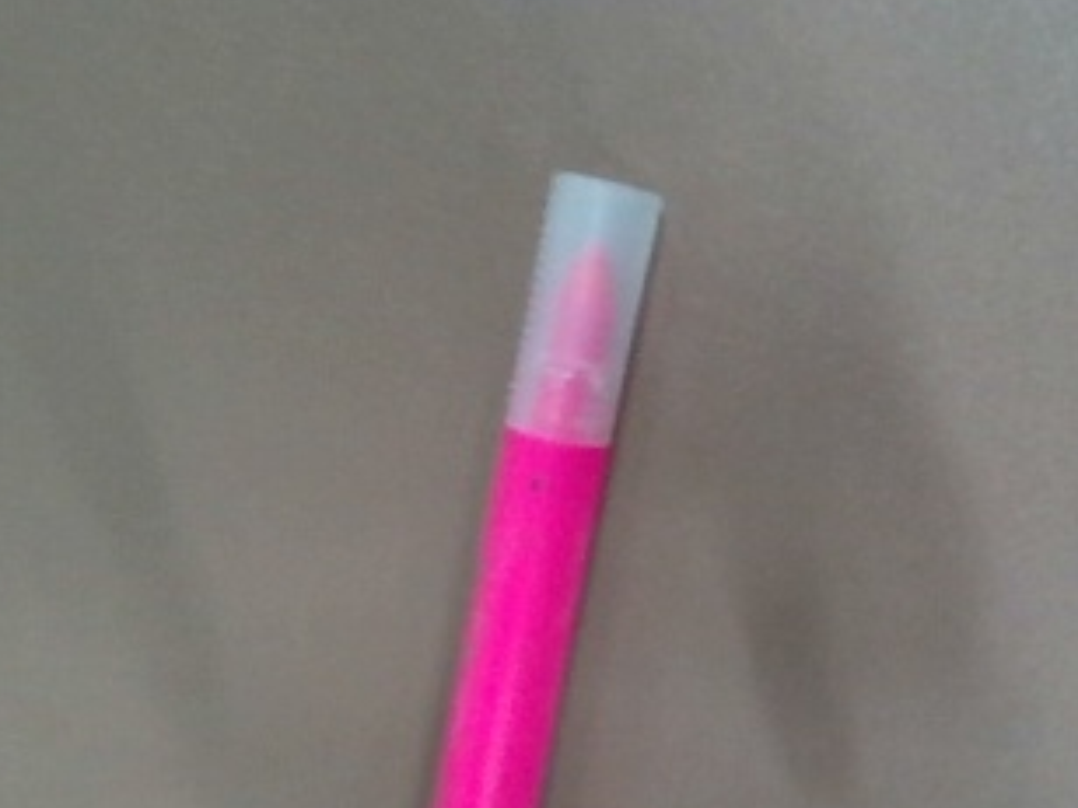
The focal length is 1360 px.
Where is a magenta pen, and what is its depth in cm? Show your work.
Pixel: (519, 638)
Endpoints: (470, 612), (576, 634)
Size in pixels = √((576 − 470)² + (634 − 612)²) = 108 px
Actual size ≈ 1.6 cm
Depth = focal length × actual size / size in pixels = 1360 × 1.6 / 108 = 20.1 cm
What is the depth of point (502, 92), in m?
0.19
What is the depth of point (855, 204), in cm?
18.6
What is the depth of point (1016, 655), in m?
0.19
